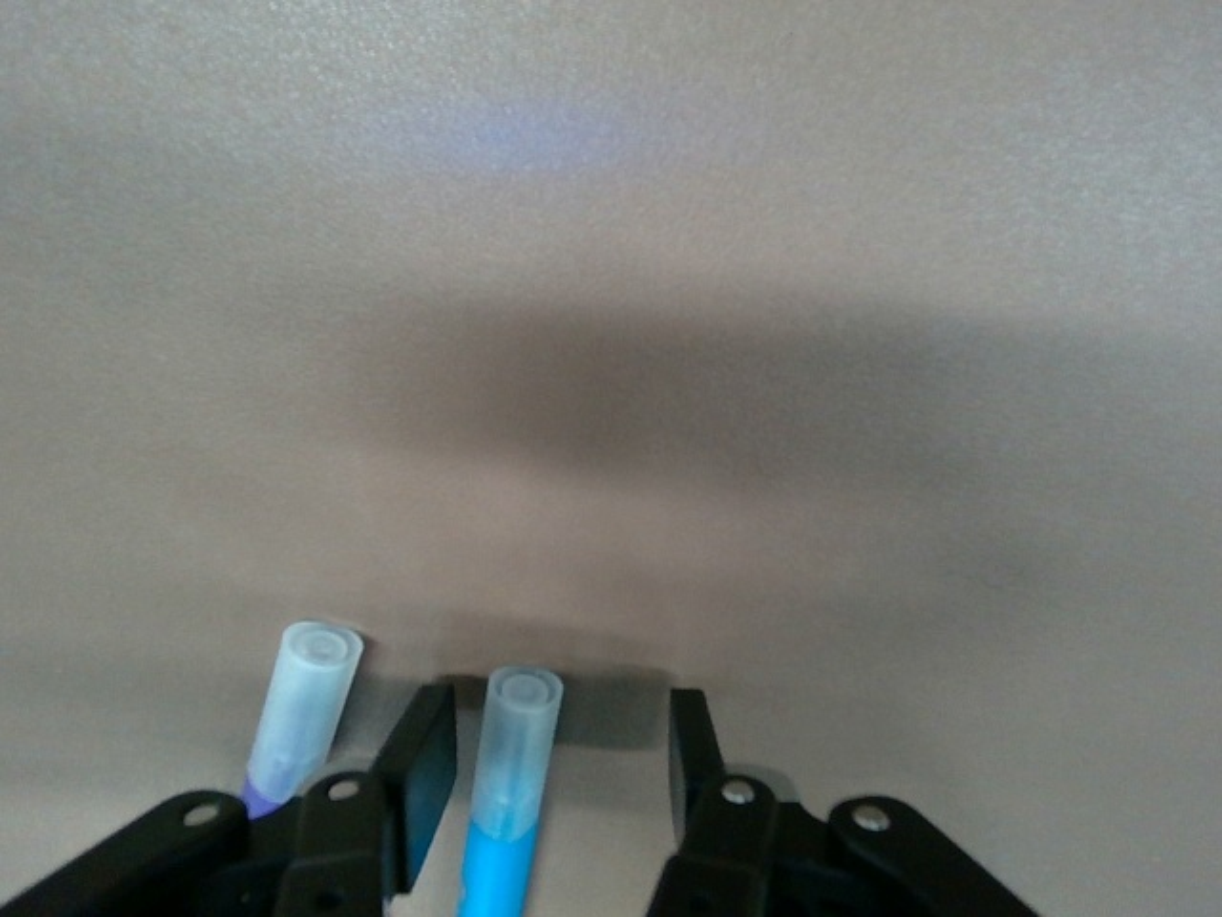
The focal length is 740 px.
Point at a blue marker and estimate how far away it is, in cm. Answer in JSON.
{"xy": [512, 784], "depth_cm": 14.9}
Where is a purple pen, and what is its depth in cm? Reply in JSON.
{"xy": [306, 707], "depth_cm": 14.9}
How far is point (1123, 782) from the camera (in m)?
0.175
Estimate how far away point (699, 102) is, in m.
0.123
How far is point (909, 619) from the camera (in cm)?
15.8
